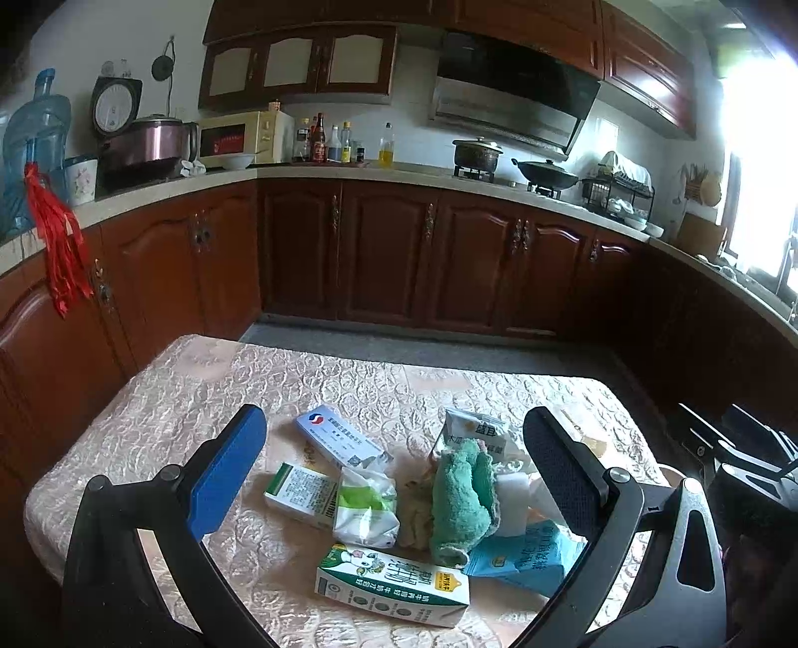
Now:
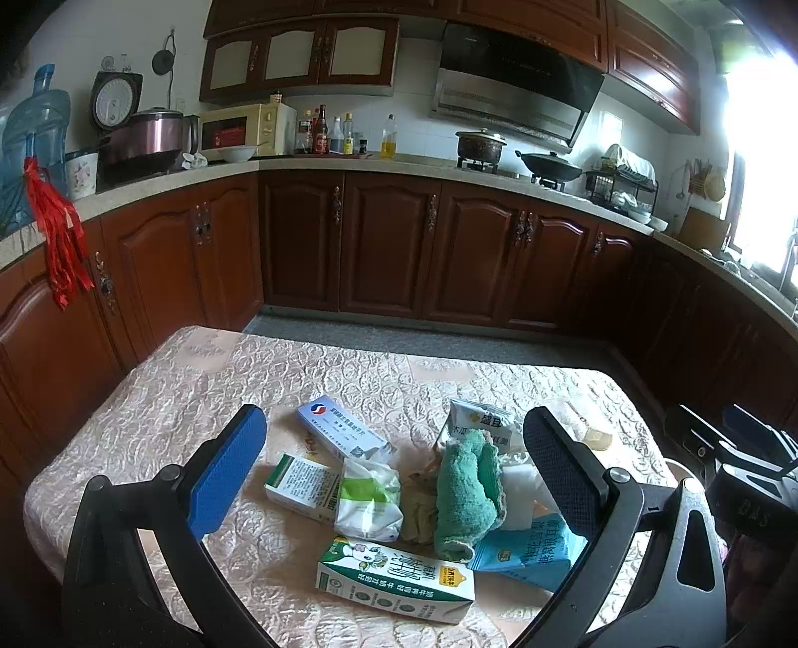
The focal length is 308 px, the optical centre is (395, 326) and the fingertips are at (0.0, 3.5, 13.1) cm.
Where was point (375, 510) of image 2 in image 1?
[372, 517]
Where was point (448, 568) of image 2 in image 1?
[444, 574]
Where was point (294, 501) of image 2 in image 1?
[293, 509]
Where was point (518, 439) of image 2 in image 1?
[513, 447]
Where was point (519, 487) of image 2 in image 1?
[513, 495]
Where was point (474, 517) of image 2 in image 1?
[468, 524]
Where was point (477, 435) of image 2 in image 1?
[471, 444]
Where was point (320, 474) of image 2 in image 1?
[318, 482]
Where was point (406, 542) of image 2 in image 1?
[402, 548]
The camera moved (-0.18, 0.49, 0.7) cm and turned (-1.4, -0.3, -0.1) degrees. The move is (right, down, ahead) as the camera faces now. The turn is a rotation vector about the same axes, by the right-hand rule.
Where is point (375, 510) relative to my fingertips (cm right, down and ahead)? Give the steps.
Match in image 1: (372, 517)
Lens distortion: too large to triangulate
Depth ≈ 22.9 cm
Right of the camera ≈ -1.7 cm
Down from the camera ≈ 15.7 cm
Offset = (right, down, depth) - fingertips = (-1.7, 15.7, 22.9) - (0.0, 3.5, 13.1) = (-1.7, 12.2, 9.8) cm
Would the fingertips close on that exact spot? no
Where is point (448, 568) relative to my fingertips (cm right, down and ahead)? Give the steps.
Match in image 1: (444, 574)
Lens distortion: too large to triangulate
Depth ≈ 18.8 cm
Right of the camera ≈ 4.3 cm
Down from the camera ≈ 19.5 cm
Offset = (right, down, depth) - fingertips = (4.3, 19.5, 18.8) - (0.0, 3.5, 13.1) = (4.3, 16.0, 5.7) cm
Would the fingertips close on that exact spot? no
